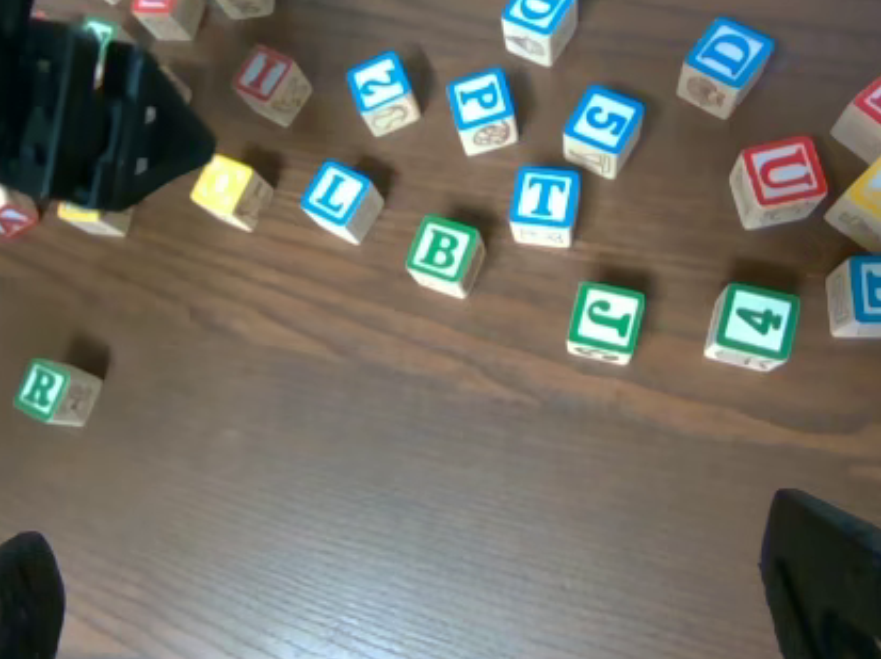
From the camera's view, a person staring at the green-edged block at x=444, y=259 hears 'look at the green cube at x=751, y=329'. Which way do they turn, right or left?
right
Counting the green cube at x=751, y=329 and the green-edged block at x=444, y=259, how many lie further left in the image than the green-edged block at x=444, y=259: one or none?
none
